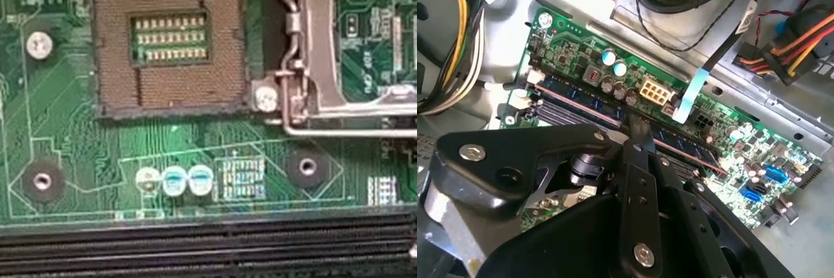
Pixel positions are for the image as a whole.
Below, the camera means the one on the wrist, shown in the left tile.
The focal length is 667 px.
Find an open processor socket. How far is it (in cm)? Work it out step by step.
Location: (170, 37)
Edges: (96, 42), (242, 35)
Size in pixels = sqrt((242 - 96)^2 + (42 - 35)^2) = 146 px
Actual size ≈ 4.0 cm
Distance = focal length * actual size / size in pixels = 667 * 4.0 / 146 = 18.3 cm
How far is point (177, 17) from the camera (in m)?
0.180
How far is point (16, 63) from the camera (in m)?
0.183
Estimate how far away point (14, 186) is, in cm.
18.7
